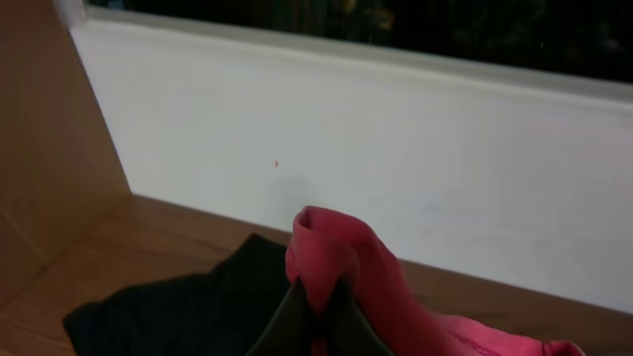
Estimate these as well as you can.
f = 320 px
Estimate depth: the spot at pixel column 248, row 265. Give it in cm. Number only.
58.2
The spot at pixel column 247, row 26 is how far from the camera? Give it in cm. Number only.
48.9
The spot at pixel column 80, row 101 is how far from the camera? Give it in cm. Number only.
54.3
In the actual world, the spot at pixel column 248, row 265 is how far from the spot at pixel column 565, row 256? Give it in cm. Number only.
54.8
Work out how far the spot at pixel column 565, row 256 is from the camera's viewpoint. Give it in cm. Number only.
54.0
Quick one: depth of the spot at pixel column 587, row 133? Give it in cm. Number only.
41.6
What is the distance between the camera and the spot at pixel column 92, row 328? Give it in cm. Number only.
47.0
